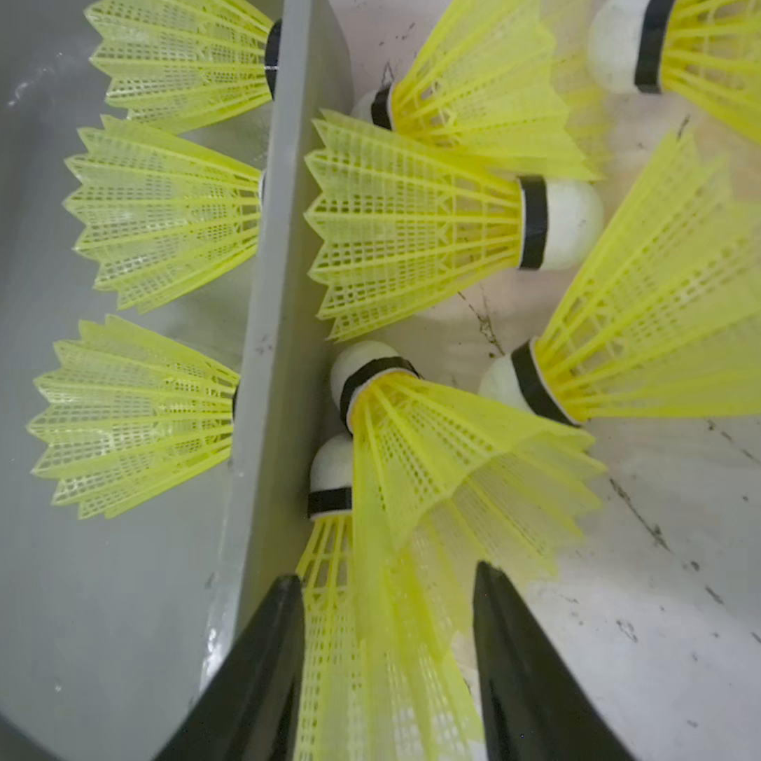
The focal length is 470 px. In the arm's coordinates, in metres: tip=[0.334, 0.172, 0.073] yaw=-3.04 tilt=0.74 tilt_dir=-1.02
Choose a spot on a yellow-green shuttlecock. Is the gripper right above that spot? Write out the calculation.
Yellow-green shuttlecock: at (163, 202)
Spot straight below the gripper: (453, 539)
Error right in the picture ≈ -0.081 m
Error up in the picture ≈ 0.098 m
Picture right, in the arm's axes = (cos(yaw), sin(yaw)) = (cos(-3.04), sin(-3.04)) = (-0.995, -0.101)
Picture up, in the arm's axes = (-sin(yaw), cos(yaw)) = (0.101, -0.995)
Move = error right * picture right + error up * picture up = -0.081 * (-0.995, -0.101) + 0.098 * (0.101, -0.995) = (0.090, -0.089) m
New position = tip + move = (0.334, 0.172) + (0.090, -0.089) = (0.424, 0.083) m
Distance to move = sqrt(0.090^2 + (-0.089)^2) = 0.127 m
Lined up (within 0.02 m)? 0.127 >= 0.02, so no
